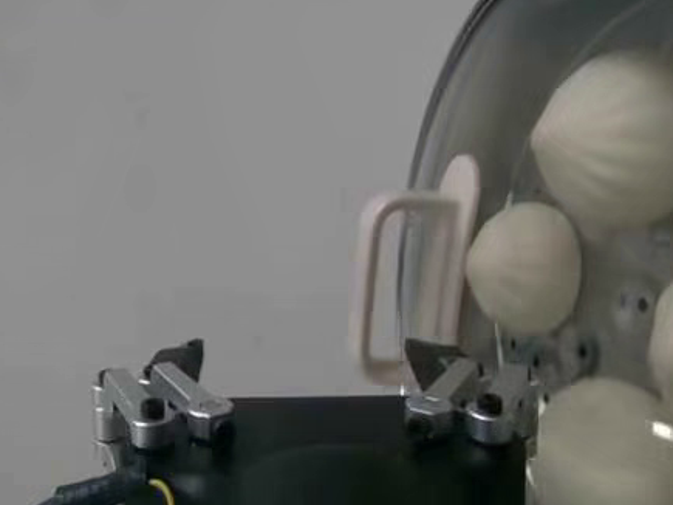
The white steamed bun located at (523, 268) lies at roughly 28 cm from the camera.
